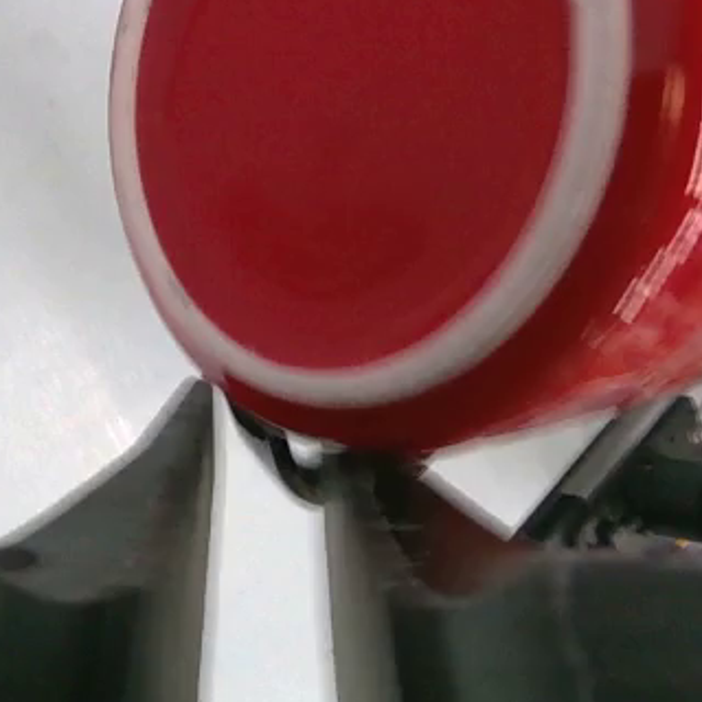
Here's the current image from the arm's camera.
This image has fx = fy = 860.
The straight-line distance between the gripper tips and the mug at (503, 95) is 7 cm.
